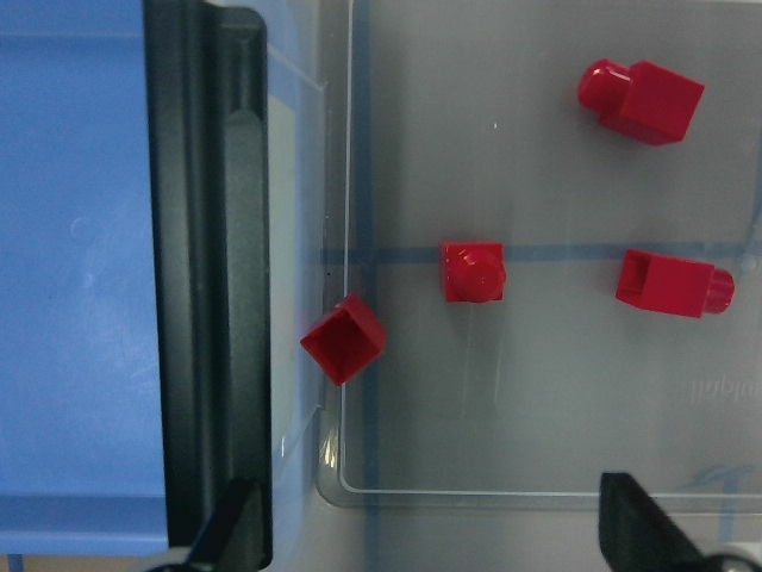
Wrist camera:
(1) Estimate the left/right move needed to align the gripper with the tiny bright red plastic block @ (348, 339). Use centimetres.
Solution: Left 3.2 cm.
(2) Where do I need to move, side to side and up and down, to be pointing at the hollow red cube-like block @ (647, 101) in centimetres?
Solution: Right 12.5 cm and up 14.0 cm.
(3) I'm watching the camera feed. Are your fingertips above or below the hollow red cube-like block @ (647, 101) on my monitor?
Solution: Below.
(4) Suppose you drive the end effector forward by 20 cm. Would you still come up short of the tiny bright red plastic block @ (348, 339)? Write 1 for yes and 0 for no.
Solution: 0
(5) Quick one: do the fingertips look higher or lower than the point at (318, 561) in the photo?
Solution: Higher.
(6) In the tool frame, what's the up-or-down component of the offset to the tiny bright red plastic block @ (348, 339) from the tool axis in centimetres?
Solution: Up 1.6 cm.
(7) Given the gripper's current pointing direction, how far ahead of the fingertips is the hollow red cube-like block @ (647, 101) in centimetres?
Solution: 14.9 cm.
